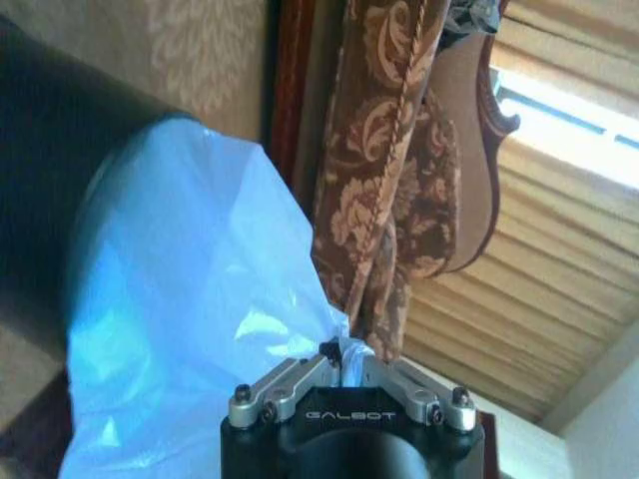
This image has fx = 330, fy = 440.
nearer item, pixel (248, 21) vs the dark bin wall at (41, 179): the dark bin wall at (41, 179)
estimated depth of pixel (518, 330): 2.78 meters
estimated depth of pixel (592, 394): 2.63 meters
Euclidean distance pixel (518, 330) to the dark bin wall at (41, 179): 3.22 meters
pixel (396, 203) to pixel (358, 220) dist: 0.67 meters
